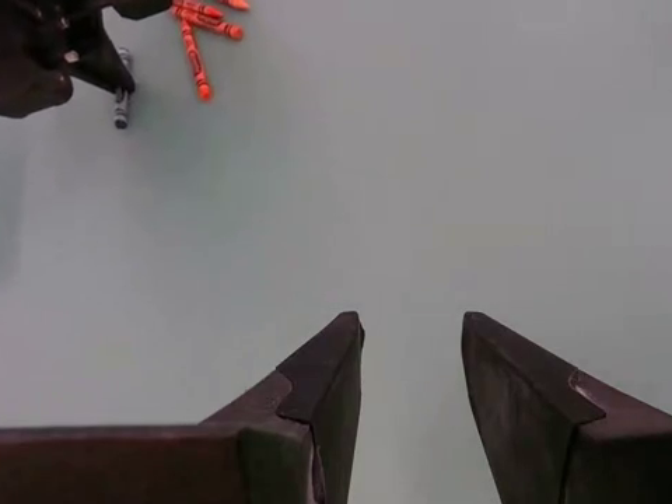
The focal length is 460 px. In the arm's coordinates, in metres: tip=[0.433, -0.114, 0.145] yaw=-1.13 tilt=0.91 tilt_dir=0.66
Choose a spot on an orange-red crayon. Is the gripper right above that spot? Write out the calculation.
Orange-red crayon: pixel (202, 83)
Going straight down, the gripper lands at: (465, 429)
Gap right in the picture ≈ -0.169 m
Gap up in the picture ≈ 0.250 m
Picture right, in the arm's axes = (cos(yaw), sin(yaw)) = (cos(-1.13), sin(-1.13)) = (0.427, -0.904)
Picture up, in the arm's axes = (-sin(yaw), cos(yaw)) = (0.904, 0.427)
Move = gap right × picture right + gap up × picture up = -0.169 × (0.427, -0.904) + 0.250 × (0.904, 0.427) = (0.154, 0.260) m
Goal = tip + move = (0.433, -0.114) + (0.154, 0.260) = (0.587, 0.146) m
Distance to move = √(0.154² + 0.260²) = 0.302 m
Lined up (within 0.02 m)? 0.302 ≥ 0.02, so no
